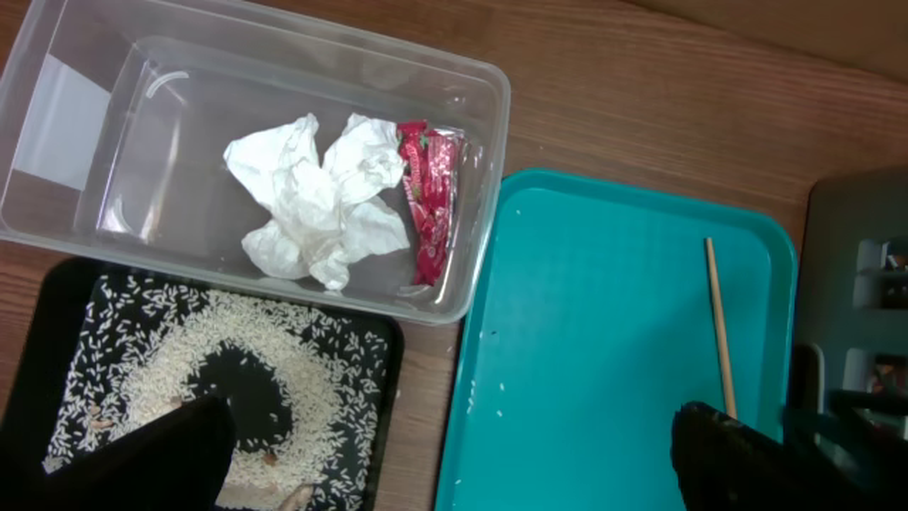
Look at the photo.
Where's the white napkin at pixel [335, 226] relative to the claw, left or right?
left
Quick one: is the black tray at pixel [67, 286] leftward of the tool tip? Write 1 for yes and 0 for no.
1
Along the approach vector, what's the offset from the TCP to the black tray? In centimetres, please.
24.6 cm
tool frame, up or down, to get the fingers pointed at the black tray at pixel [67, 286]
down
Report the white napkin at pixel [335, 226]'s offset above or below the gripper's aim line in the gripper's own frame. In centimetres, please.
6.6 cm down
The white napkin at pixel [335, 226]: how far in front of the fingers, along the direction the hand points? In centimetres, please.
26.6 cm
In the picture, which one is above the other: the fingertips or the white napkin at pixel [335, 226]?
the white napkin at pixel [335, 226]
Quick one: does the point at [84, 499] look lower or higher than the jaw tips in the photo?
lower
